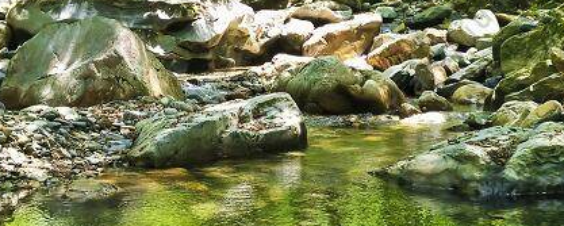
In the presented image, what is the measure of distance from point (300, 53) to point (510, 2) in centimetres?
493

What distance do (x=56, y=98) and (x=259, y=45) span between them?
713 centimetres

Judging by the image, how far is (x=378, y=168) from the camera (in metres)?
6.99

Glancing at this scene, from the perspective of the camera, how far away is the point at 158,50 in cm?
1423

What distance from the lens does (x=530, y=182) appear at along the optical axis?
5.91 meters

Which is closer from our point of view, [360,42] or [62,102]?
[62,102]

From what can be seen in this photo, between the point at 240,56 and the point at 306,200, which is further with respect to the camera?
the point at 240,56

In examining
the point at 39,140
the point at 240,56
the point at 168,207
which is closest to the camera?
the point at 168,207

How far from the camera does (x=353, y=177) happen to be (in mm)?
6658

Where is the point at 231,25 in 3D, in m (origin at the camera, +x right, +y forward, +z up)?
(-0.98, 15.35, 1.71)

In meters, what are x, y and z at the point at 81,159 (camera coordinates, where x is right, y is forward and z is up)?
(-1.85, 7.19, -0.43)

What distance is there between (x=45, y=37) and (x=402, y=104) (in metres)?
4.73

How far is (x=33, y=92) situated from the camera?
9.25 meters

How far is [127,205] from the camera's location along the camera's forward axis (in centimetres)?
567

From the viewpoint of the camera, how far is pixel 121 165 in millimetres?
7149

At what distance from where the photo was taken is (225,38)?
15226 millimetres

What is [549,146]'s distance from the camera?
6.09 meters

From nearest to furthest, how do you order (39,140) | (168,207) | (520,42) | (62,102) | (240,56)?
(168,207) < (39,140) < (62,102) < (520,42) < (240,56)

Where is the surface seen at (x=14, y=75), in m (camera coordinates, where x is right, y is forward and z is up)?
(-3.37, 9.68, 0.47)

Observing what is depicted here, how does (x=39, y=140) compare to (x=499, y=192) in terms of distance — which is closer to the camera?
(x=499, y=192)

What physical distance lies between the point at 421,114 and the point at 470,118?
1099mm

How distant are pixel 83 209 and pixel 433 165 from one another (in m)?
2.68

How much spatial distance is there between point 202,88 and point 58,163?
15.4 ft
